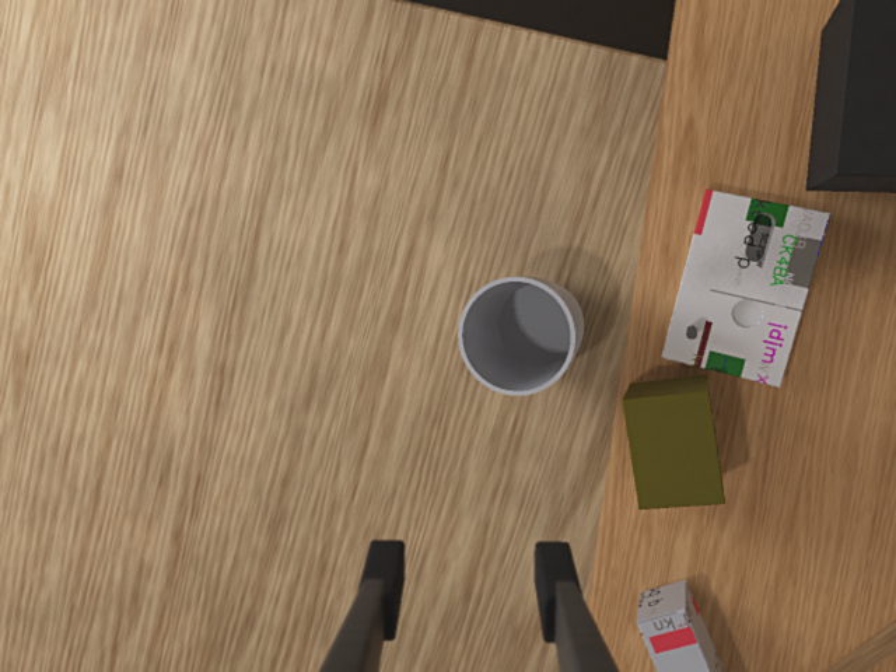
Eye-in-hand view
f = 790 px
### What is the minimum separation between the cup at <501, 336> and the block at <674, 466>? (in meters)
0.030m

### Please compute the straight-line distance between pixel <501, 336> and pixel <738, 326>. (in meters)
0.125m

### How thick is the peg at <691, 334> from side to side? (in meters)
0.005m

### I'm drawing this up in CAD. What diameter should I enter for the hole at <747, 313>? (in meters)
0.015m

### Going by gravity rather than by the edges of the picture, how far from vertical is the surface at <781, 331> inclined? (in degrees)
90°

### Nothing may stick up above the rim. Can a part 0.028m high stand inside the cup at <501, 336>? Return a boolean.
True

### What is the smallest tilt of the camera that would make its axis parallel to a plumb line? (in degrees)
18°

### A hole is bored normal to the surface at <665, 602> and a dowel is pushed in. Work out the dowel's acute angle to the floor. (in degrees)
0°

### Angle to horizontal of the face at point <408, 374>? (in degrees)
0°

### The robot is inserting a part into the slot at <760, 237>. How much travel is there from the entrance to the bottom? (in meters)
0.016m

